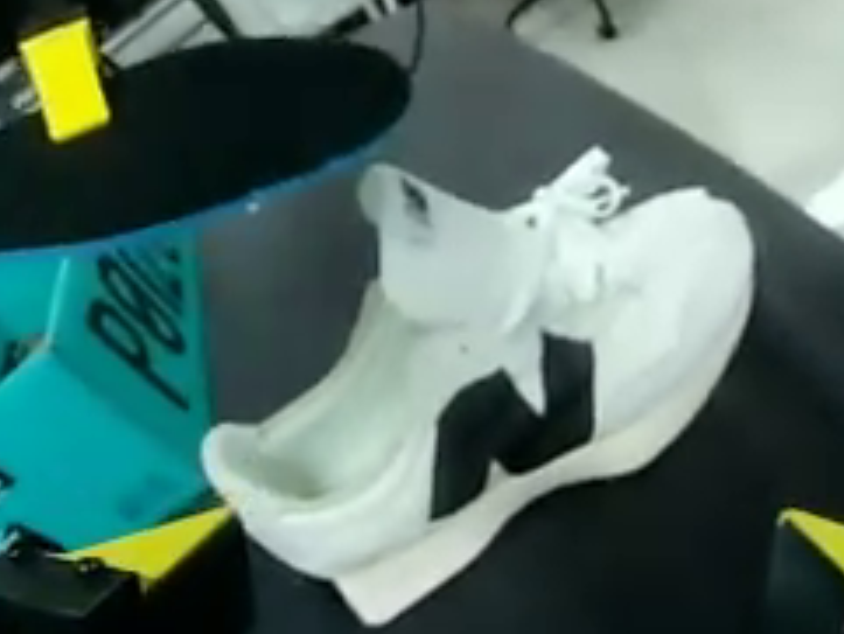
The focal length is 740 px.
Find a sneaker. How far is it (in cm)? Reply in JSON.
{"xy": [548, 341], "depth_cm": 32.7}
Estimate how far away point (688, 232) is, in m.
0.36
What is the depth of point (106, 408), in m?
0.39
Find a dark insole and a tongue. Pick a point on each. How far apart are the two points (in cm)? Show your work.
Dark insole: pixel (218, 124), depth ≈ 21.6 cm
Tongue: pixel (460, 264), depth ≈ 30.1 cm
Gap across the image ≈ 8.4 cm
Depth gap = 30.1 − 21.6 = 8.5 cm
Distance = √(gap across the image² + depth gap²) = √(8.4² + 8.5²) = 12.0 cm
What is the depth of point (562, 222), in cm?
34.8
